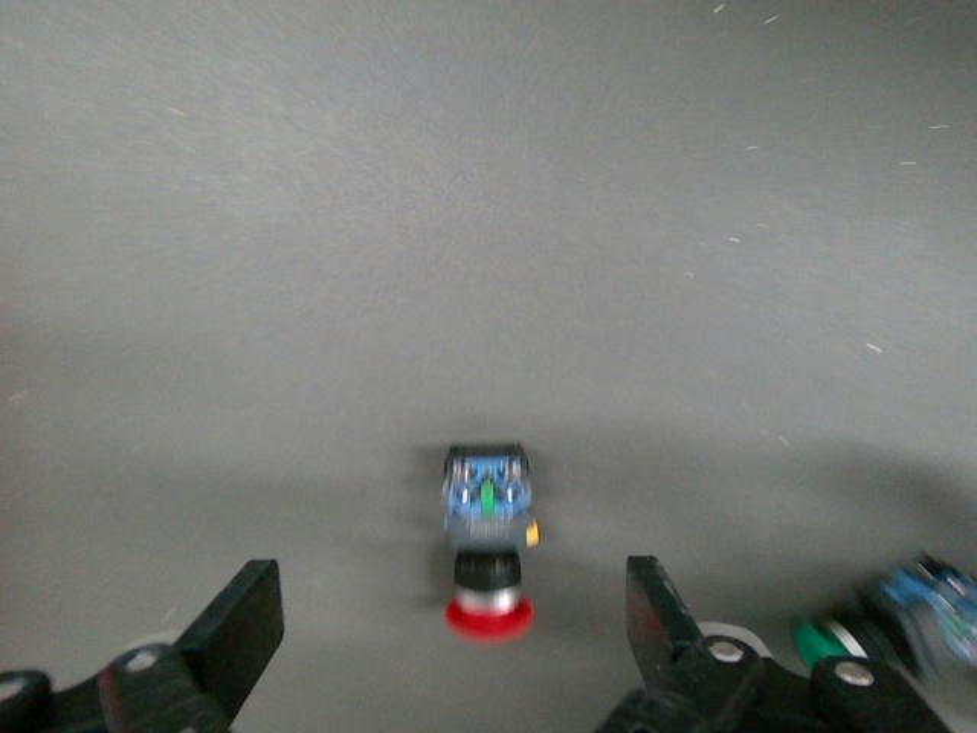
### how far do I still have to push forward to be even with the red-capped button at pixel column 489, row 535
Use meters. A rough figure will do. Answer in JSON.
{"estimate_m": 0.08}

